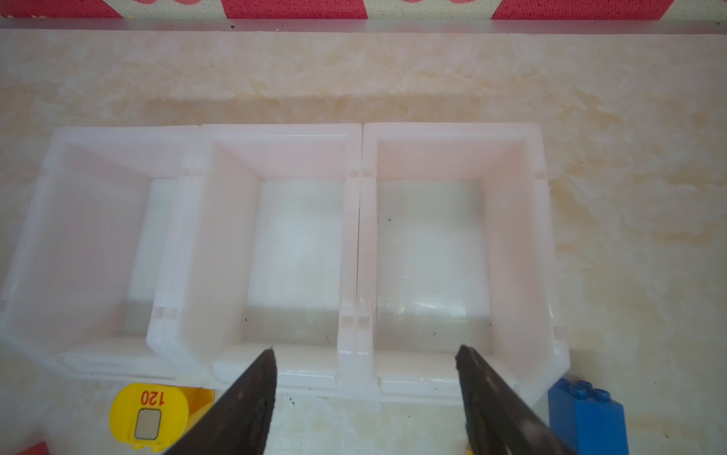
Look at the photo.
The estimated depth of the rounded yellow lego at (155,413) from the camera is nineteen centimetres.
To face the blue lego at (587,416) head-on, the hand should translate fifteen centimetres right and eleven centimetres down.
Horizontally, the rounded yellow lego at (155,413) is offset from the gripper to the left.
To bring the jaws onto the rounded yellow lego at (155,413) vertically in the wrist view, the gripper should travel twelve centimetres down.
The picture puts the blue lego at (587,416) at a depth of seventeen centimetres.
